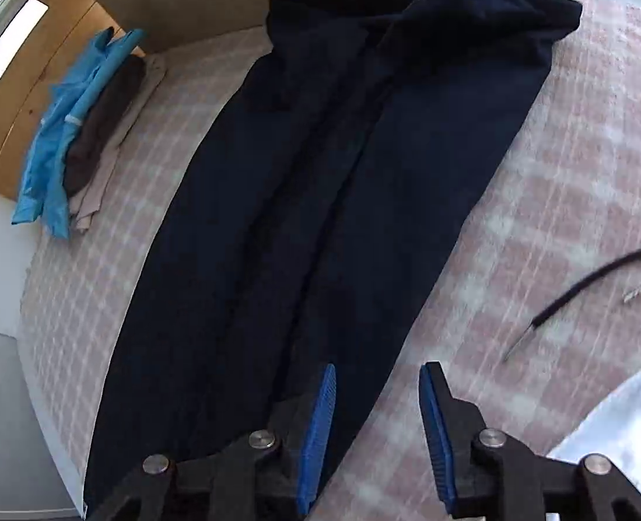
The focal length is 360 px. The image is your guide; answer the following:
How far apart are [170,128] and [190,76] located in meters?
0.09

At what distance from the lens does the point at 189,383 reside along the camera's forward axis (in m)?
0.26

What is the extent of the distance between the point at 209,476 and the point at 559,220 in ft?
0.67

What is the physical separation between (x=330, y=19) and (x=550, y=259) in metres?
0.28

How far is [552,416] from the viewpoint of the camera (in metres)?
0.14

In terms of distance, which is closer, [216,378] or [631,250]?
[631,250]

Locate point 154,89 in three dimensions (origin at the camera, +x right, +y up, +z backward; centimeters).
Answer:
(-28.6, 28.2, -50.4)

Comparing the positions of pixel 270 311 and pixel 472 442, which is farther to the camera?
pixel 270 311

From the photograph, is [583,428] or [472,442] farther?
[583,428]

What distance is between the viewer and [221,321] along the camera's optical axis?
254 millimetres

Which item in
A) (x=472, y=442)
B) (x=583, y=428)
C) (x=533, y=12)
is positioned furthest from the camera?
(x=533, y=12)

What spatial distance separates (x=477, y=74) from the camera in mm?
207

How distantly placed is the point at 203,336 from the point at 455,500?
230 mm

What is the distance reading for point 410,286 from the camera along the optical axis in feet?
0.63

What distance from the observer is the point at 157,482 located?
0.06 m

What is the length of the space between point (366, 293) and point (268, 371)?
81 mm

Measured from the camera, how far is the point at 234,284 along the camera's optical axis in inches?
10.11

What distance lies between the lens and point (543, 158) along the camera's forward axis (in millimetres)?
185

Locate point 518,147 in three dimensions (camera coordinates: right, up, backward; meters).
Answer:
(0.123, 0.074, -0.195)

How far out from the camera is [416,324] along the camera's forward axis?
0.20 metres

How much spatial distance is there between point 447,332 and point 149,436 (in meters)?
0.26

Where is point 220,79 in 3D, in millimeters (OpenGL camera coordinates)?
(-136, 232, -409)

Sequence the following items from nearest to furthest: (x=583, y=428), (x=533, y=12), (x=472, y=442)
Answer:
(x=472, y=442) → (x=583, y=428) → (x=533, y=12)
